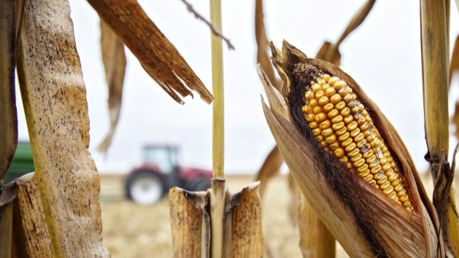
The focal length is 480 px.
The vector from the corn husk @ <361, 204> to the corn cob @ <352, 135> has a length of 62 millimetres.
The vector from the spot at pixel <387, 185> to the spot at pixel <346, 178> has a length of 42 millimetres.
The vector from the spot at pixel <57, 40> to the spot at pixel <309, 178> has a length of 241 millimetres.
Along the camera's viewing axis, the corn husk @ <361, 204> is 430 millimetres out.
